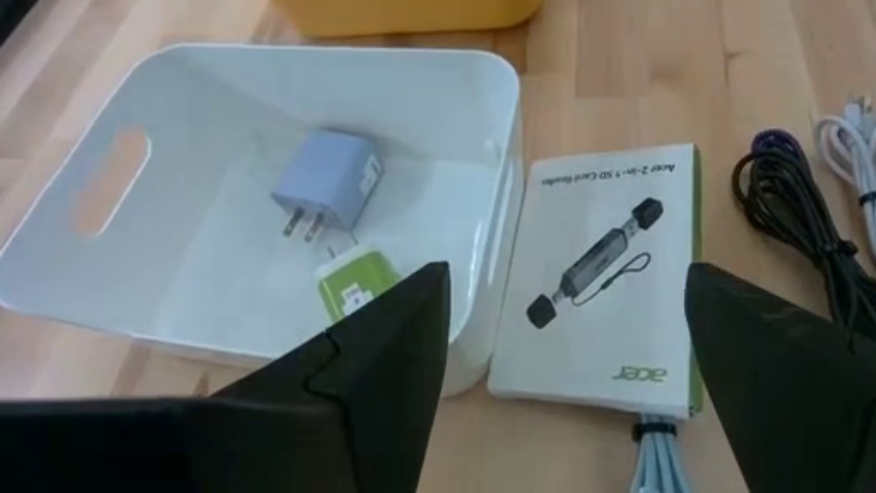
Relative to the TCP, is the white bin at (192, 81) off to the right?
no
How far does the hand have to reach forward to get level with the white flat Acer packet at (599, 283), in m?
0.115 metres
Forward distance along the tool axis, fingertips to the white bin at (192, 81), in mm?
191 millimetres
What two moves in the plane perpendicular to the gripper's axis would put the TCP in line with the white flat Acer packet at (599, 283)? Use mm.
right by 24 millimetres, down by 64 millimetres
